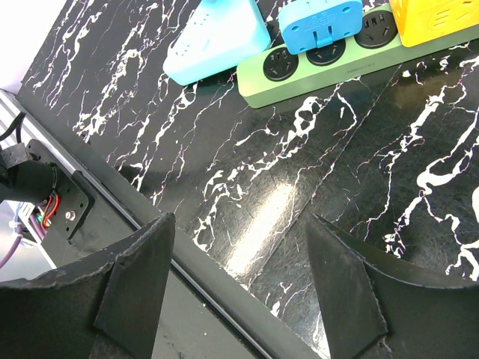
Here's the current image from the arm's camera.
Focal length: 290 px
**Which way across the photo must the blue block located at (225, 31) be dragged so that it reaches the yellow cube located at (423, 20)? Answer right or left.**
Right

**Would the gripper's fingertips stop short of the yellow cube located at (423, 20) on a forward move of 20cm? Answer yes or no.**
No

